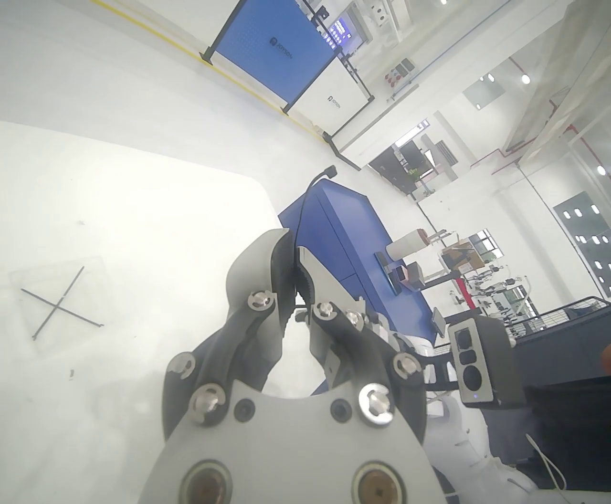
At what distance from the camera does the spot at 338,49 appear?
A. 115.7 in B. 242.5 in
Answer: A.
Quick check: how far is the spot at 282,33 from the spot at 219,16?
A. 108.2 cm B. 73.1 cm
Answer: B.
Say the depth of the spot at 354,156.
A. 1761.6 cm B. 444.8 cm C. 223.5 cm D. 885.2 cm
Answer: B.
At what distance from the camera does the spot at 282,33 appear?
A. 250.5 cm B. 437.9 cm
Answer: A.
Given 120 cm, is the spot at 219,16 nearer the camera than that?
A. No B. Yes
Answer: A.
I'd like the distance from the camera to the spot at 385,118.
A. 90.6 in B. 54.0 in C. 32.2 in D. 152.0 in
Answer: D.
